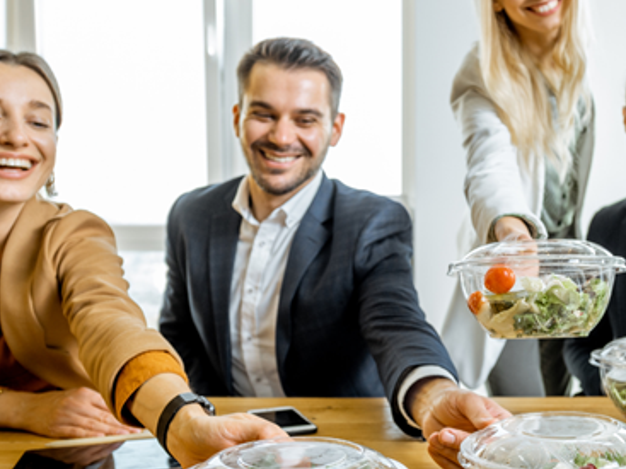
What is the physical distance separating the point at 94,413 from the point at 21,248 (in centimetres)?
42

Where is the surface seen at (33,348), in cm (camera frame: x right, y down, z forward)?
(-53, 22, 175)

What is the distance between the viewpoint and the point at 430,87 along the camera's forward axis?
134 inches

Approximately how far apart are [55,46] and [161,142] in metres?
0.61

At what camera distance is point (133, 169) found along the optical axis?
3.98m

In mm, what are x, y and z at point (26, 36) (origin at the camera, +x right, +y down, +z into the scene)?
(-1209, -855, 3927)

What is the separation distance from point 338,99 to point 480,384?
0.98 meters

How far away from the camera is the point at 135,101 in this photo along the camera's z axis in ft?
12.9

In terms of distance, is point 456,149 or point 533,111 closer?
point 533,111

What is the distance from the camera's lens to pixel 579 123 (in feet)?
7.58

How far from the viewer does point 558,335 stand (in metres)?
1.26

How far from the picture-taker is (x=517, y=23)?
7.45ft

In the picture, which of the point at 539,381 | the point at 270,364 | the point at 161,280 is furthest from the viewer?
the point at 161,280

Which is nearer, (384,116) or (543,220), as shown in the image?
(543,220)

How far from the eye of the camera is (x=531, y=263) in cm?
123

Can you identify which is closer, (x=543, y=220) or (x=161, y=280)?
(x=543, y=220)

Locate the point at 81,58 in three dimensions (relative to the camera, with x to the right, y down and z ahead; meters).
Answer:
(-0.99, -0.77, 3.95)

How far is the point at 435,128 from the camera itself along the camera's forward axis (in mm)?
3425

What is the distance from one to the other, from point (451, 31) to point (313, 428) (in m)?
2.30

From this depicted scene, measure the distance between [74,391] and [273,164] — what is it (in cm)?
74

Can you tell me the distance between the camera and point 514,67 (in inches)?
89.5

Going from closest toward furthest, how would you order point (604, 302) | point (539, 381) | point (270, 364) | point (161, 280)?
1. point (604, 302)
2. point (270, 364)
3. point (539, 381)
4. point (161, 280)

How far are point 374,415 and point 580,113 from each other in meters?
1.20
